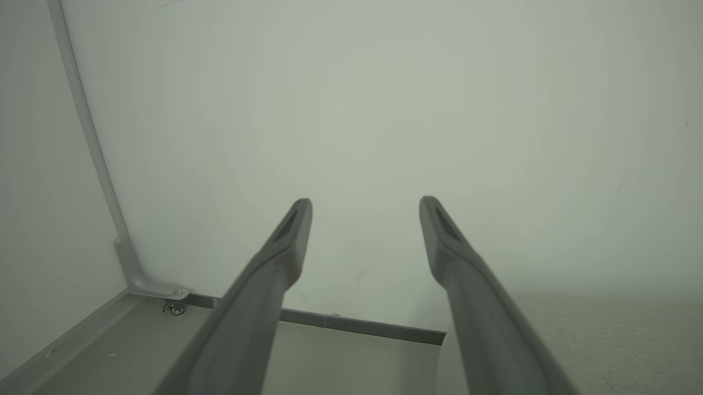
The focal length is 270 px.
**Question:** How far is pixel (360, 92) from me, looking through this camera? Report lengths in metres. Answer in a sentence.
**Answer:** Pixel (360, 92) sits about 0.575 m away.

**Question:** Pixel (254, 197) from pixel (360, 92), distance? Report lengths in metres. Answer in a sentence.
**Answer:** It comes to 0.392 m.

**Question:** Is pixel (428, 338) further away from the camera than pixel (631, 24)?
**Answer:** yes

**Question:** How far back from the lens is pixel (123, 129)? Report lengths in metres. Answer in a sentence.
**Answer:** Its depth is about 0.756 m.

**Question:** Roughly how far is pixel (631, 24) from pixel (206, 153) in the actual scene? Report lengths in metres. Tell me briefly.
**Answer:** About 0.919 m, straight-line.

